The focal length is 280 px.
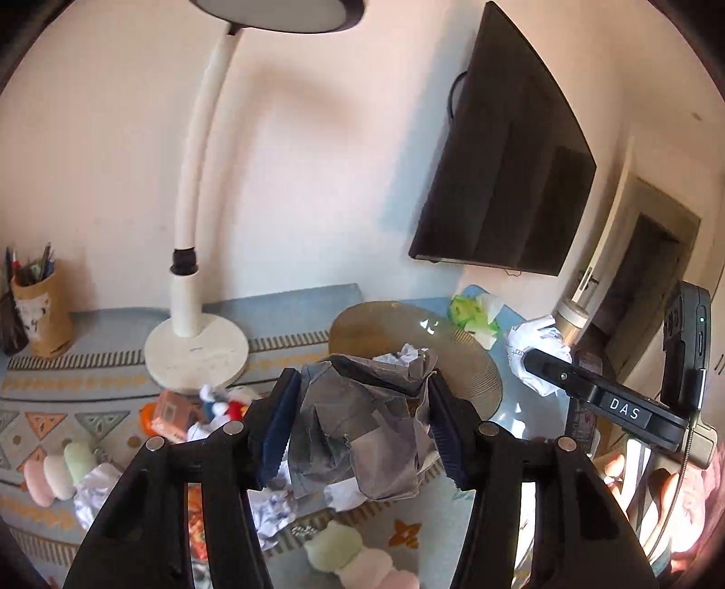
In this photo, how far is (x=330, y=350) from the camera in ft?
1.135

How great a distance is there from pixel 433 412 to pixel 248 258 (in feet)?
1.319

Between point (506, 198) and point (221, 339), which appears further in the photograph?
point (506, 198)

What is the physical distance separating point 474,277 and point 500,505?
2.757ft

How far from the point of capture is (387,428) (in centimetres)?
9.6

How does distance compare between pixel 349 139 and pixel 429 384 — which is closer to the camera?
pixel 429 384

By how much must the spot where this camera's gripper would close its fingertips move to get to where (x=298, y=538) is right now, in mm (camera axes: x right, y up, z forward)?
(-57, -187, 58)

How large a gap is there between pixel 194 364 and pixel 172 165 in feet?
0.882

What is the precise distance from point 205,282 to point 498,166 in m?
0.573

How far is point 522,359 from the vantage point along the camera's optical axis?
191 millimetres

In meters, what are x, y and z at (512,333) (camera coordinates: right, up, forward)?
(0.128, -0.026, 0.207)

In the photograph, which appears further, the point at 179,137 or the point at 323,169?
the point at 323,169

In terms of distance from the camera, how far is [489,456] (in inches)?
2.46

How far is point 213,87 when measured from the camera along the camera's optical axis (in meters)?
0.198

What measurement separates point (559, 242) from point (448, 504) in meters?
0.977

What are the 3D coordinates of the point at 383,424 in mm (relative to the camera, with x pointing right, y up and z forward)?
(9, -46, 97)

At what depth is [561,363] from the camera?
0.509 feet

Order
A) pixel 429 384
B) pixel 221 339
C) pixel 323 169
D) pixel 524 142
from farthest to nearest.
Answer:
pixel 524 142 → pixel 323 169 → pixel 221 339 → pixel 429 384

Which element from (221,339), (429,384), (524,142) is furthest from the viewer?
(524,142)

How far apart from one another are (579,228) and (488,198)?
4.363 feet

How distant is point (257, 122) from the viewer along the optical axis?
30.8cm

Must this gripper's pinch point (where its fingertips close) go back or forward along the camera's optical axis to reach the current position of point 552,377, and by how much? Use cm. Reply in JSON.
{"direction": "forward", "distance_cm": 3.0}

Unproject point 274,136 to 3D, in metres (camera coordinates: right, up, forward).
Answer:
(-0.121, 0.237, 0.333)

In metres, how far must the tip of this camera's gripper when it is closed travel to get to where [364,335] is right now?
0.320

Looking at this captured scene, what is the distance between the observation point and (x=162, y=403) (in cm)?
21.6

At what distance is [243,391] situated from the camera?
0.924 ft

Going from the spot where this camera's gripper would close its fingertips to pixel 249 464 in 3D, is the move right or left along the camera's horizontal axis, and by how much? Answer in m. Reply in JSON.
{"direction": "left", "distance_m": 0.030}
